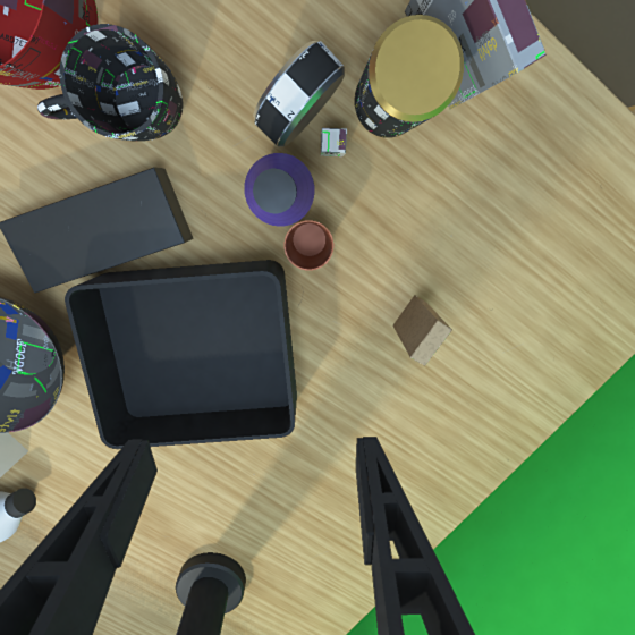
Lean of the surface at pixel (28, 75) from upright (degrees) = 5
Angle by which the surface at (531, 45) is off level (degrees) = 0
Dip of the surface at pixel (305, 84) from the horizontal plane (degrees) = 7
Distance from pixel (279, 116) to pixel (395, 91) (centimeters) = 9.6
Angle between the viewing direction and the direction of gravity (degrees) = 17
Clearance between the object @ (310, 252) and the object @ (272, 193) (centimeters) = 0.4
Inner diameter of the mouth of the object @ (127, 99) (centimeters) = 7.2
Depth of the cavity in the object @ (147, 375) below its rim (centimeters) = 5.8
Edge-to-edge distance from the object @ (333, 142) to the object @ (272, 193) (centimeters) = 1.8
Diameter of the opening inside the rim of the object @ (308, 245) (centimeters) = 4.4
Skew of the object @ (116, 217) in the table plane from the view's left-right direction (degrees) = 18
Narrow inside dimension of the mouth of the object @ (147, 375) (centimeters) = 16.7
